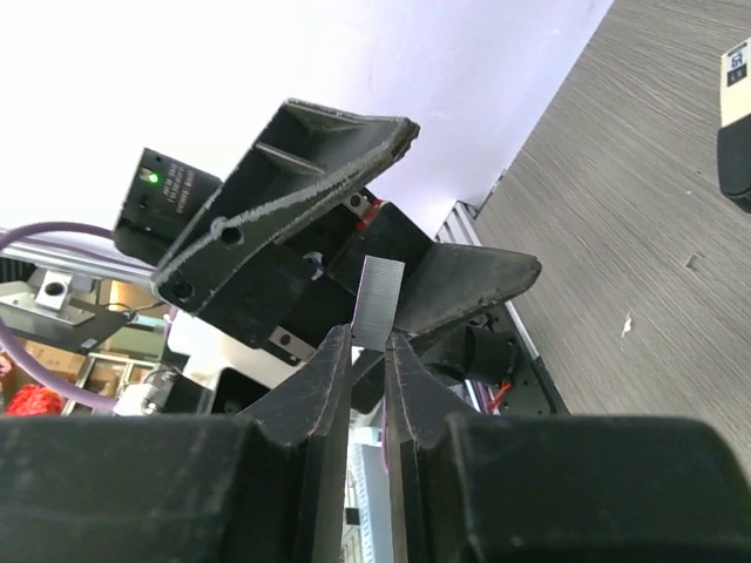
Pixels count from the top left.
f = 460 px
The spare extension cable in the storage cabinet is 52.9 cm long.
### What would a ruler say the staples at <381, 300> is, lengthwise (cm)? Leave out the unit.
3.0

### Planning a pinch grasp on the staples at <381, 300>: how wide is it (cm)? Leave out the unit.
1.3

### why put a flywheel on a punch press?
It stores energy between strokes and releases it during the punch, so a smaller motor can do the job.

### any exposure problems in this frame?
Yes, the white surface at the upper left is blown out in places.

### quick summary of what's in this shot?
A wrist-camera view of dark gripper fingers with a small ridged grey piece at their tips, a second black gripper close by, and a grey wood-grain tabletop.

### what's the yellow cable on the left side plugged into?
The cable on the left is purple, not yellow, and I can't tell what it plugs into.

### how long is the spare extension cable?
52.9 cm

